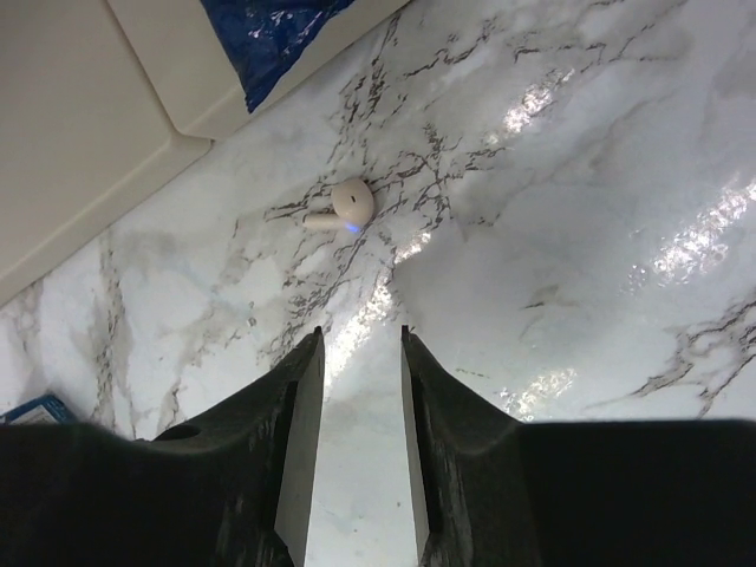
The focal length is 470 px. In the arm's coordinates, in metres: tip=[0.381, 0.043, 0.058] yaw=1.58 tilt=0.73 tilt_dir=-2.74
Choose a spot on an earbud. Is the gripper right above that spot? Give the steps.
Earbud: at (352, 197)
Spot straight below the gripper: (400, 313)
Gap right in the image ~ -0.014 m
Gap up in the image ~ 0.046 m
Image right, in the arm's axes = (cos(yaw), sin(yaw)) = (cos(1.58), sin(1.58)) = (-0.009, 1.000)
Image up, in the arm's axes = (-sin(yaw), cos(yaw)) = (-1.000, -0.009)
Move = gap right * image right + gap up * image up = -0.014 * (-0.009, 1.000) + 0.046 * (-1.000, -0.009) = (-0.046, -0.014) m
Target = tip + move = (0.381, 0.043) + (-0.046, -0.014) = (0.335, 0.029) m
Length of the move = sqrt((-0.046)**2 + (-0.014)**2) = 0.048 m
Lined up (within 0.02 m)? 0.048 >= 0.02, so no
